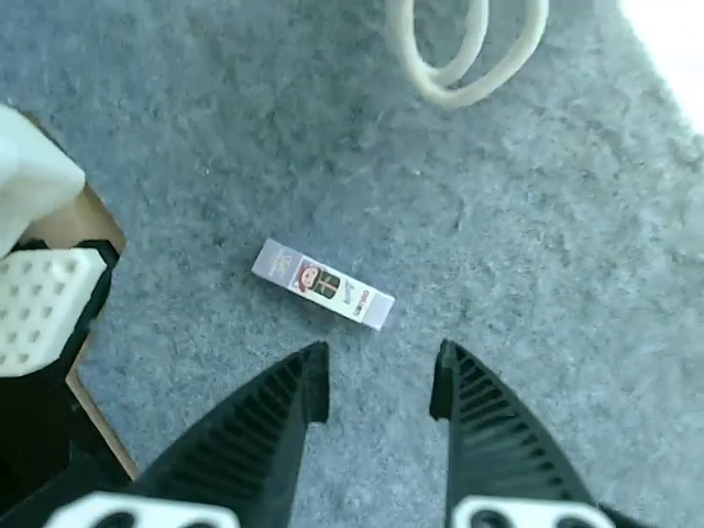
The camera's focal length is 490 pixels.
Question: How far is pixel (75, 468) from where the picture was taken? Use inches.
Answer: 9 in

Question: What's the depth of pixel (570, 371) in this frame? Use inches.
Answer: 9 in

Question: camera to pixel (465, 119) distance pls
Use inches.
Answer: 9 in

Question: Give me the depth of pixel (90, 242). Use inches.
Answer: 9 in

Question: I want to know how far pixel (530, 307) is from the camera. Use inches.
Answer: 9 in

